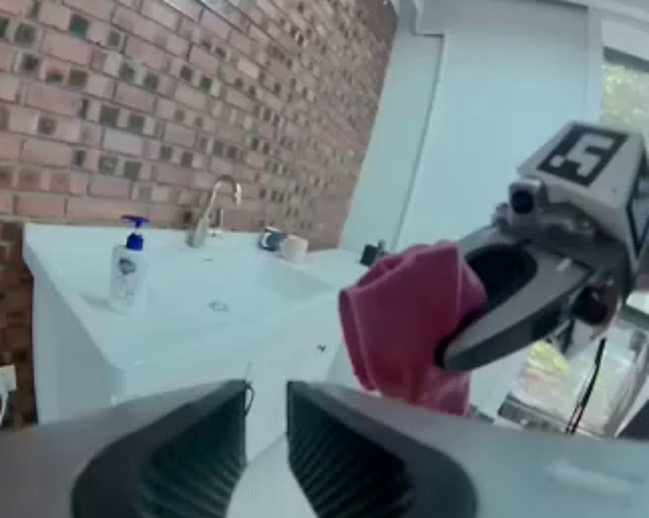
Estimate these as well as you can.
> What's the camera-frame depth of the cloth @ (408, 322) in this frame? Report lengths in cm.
16.5 cm
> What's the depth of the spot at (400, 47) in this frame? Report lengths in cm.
187.9 cm
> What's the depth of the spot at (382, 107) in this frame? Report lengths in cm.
195.9 cm
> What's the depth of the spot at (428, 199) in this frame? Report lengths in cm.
186.2 cm
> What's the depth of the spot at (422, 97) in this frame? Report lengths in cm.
185.2 cm
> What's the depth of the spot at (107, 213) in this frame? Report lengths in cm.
66.3 cm
